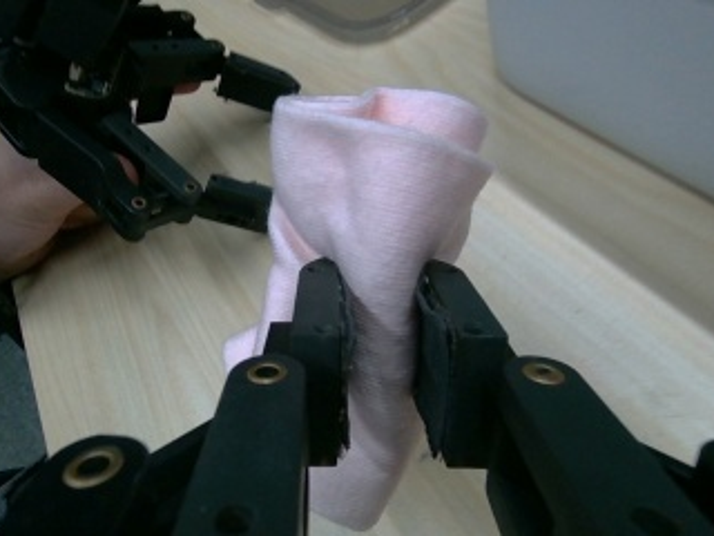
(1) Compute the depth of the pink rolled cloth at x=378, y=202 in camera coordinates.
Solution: about 0.085 meters
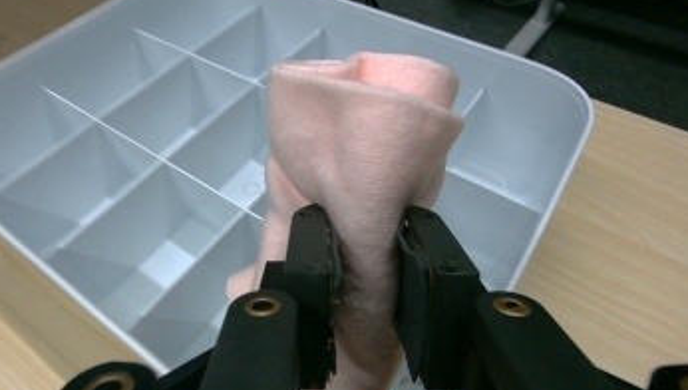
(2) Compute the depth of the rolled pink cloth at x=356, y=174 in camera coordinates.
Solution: about 0.089 meters
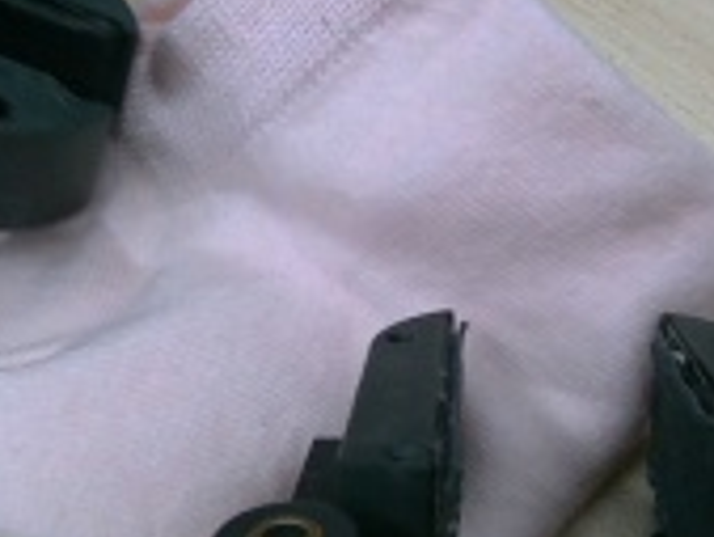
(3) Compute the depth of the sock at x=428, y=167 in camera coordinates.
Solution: about 0.096 meters
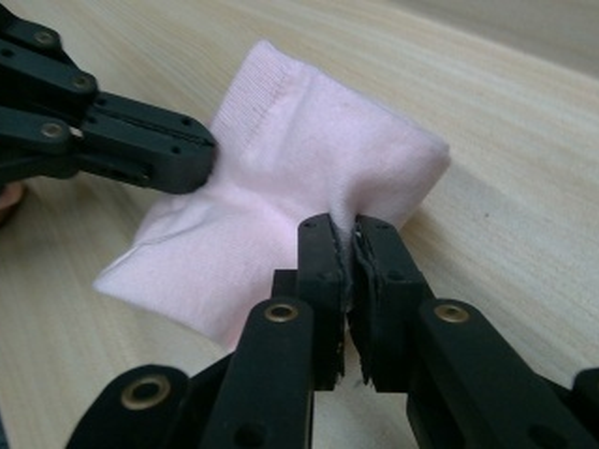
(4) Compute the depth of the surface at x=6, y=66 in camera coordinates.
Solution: about 0.130 meters
